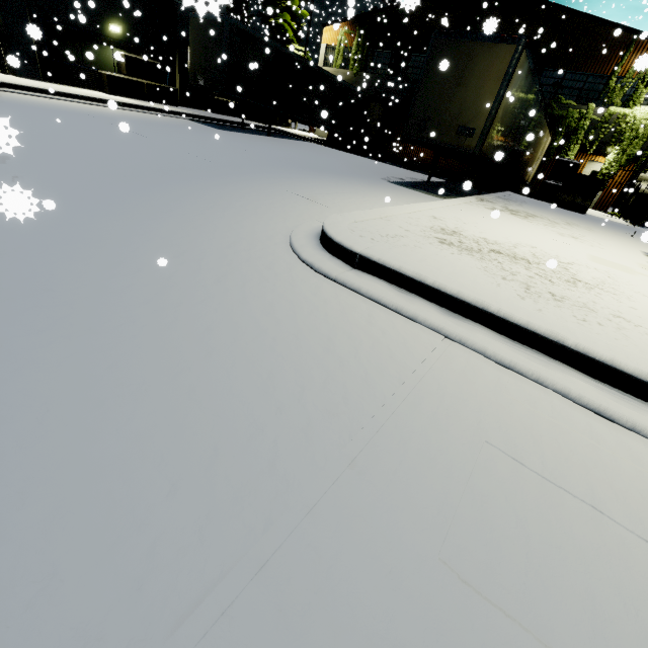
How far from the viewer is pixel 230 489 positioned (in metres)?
1.42

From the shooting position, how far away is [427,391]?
225 centimetres

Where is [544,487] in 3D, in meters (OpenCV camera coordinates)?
(1.20, 0.89, 1.76)

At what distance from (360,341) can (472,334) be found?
1079 millimetres

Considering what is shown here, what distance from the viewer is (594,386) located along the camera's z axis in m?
2.59

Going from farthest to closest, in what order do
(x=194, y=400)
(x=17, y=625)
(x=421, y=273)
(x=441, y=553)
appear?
(x=421, y=273)
(x=194, y=400)
(x=441, y=553)
(x=17, y=625)

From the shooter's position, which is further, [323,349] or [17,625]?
[323,349]

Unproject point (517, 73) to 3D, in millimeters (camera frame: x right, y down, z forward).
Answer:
(5479, -7082, 9156)

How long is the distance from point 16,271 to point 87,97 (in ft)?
53.6

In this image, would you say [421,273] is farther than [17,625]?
Yes

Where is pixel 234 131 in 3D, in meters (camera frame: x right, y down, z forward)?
(-4.62, -9.93, 16.69)

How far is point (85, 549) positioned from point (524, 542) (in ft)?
5.94

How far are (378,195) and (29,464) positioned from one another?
8.82 meters

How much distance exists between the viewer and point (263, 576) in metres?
1.18

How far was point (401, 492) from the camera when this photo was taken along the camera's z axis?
156cm

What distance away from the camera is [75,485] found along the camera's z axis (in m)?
1.31

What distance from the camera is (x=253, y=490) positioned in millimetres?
1440

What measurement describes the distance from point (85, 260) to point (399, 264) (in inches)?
116

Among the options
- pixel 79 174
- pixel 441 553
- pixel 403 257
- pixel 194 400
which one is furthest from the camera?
pixel 79 174

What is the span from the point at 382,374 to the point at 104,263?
255 cm

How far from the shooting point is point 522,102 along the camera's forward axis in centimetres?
1100

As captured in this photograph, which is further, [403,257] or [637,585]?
[403,257]

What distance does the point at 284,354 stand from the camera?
2270mm
